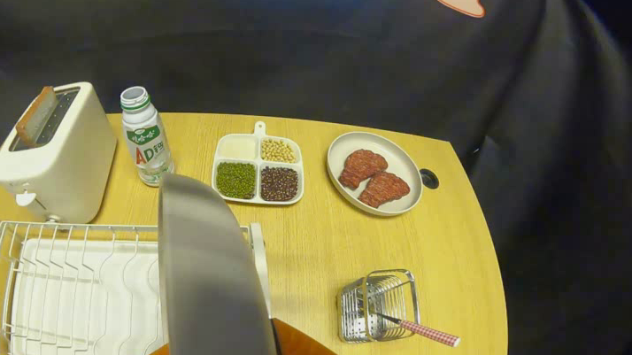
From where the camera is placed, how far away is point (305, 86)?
70.2 centimetres

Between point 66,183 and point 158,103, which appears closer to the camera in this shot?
point 66,183

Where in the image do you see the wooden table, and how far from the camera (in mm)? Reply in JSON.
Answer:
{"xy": [319, 253], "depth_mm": 441}

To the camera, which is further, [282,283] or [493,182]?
[493,182]

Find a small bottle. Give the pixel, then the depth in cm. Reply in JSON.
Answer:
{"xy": [147, 135], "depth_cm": 33.7}

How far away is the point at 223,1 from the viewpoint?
465 millimetres

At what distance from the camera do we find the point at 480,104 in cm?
84.6

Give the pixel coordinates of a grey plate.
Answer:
(214, 323)

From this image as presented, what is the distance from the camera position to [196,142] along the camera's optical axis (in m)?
0.521

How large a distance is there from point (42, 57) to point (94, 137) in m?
0.374

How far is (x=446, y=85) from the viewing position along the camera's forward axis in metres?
0.770

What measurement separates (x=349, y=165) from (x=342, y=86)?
0.960 feet

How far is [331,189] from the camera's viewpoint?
0.535 meters

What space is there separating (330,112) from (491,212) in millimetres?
728

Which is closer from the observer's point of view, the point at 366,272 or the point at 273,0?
the point at 366,272

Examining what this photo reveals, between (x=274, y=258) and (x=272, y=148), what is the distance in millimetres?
240

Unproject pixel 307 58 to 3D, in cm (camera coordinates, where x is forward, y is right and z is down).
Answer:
(63.9, -0.5, -32.3)

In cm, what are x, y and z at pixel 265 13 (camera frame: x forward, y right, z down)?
(51.7, -8.0, -40.2)

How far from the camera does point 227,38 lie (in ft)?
1.785

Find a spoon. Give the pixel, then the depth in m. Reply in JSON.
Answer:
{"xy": [421, 331], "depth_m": 0.287}

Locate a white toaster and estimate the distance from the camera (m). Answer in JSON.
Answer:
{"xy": [56, 151], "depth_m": 0.242}

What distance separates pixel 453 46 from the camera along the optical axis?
654 mm

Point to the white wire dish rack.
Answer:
[64,293]
